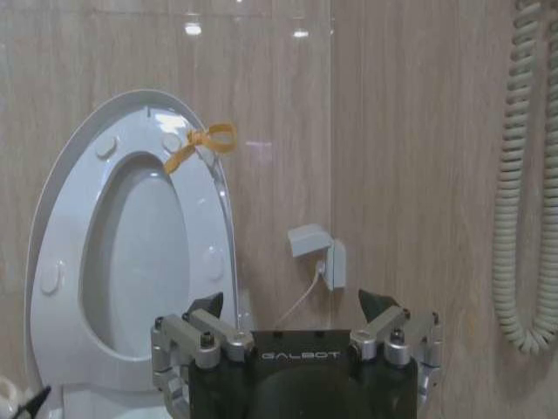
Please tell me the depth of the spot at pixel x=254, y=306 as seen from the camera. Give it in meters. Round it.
0.89 meters
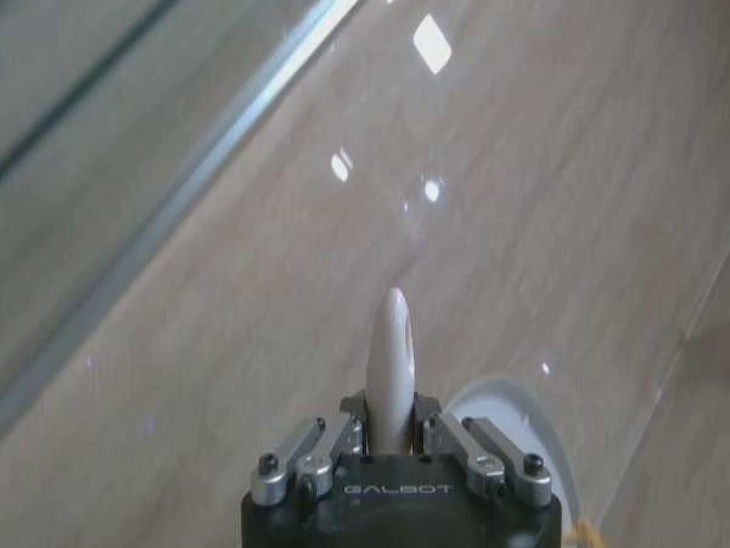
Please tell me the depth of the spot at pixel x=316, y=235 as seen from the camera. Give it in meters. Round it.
0.56 meters
